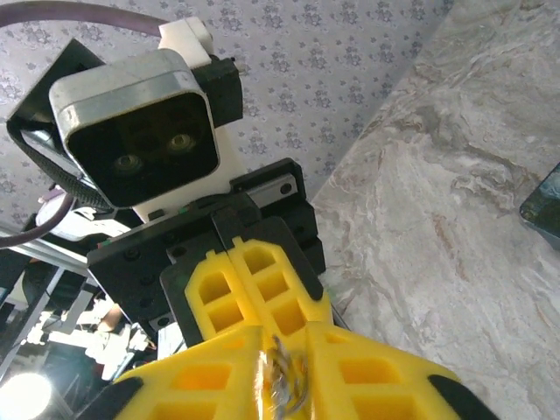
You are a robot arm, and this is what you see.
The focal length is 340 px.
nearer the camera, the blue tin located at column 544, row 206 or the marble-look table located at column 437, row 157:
the blue tin
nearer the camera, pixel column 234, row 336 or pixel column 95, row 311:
pixel column 234, row 336
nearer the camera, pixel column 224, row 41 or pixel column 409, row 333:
pixel column 409, row 333
